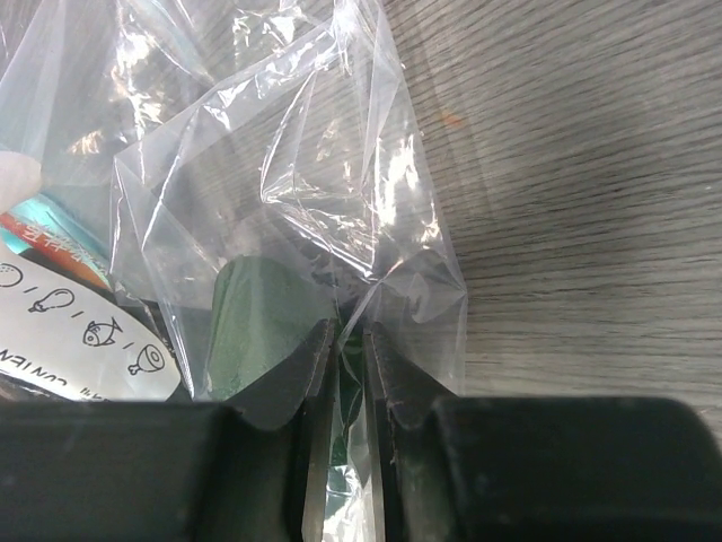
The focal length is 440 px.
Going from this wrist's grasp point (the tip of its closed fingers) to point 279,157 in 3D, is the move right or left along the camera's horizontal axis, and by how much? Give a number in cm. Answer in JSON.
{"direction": "left", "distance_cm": 2.6}

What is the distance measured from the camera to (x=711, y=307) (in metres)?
0.101

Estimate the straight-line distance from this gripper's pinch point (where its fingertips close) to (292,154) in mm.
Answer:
67

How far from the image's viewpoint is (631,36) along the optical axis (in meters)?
0.092

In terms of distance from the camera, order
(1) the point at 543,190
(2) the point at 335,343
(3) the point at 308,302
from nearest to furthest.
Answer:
1. (1) the point at 543,190
2. (2) the point at 335,343
3. (3) the point at 308,302

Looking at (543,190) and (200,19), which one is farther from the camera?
(200,19)

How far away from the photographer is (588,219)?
0.363 ft

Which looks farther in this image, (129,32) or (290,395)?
(129,32)

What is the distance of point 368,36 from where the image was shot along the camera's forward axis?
0.419 feet

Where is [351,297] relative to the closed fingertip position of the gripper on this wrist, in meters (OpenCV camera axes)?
(0.001, -0.010, 0.010)

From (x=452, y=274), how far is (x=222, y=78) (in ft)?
0.381

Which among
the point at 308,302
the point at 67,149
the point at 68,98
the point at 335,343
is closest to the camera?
the point at 335,343

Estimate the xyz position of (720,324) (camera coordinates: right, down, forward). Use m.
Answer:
(0.084, 0.011, 0.101)

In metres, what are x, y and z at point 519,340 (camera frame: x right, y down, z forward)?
(0.051, 0.020, 0.136)

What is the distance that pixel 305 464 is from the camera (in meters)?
0.070

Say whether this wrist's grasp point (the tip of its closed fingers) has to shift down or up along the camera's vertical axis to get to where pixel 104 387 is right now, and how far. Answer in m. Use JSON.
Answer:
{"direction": "down", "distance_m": 0.029}

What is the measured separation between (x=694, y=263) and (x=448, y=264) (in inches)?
2.45

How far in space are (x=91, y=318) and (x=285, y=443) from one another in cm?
16.7

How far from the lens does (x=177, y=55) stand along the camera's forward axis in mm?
184

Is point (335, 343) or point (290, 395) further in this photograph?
point (335, 343)

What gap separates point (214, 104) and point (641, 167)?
0.152 meters

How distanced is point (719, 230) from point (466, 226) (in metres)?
0.059

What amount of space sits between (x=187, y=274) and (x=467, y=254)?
0.494 feet

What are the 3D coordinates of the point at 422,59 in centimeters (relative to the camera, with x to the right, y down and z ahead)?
(1.9, -6.0, 12.2)

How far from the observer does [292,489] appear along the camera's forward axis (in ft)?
0.206

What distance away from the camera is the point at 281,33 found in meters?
0.146

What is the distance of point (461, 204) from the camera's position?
13.1 centimetres
